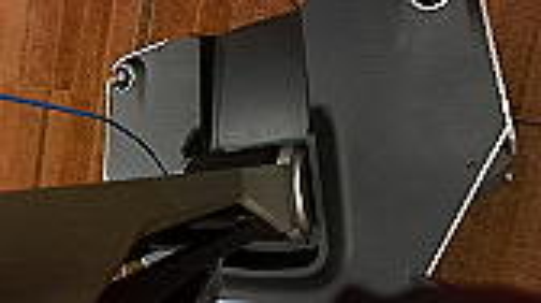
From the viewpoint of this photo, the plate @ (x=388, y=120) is 37.6 centimeters away.
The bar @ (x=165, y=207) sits 16.5 centimeters from the camera.
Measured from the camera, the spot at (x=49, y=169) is 107.3 centimeters away.
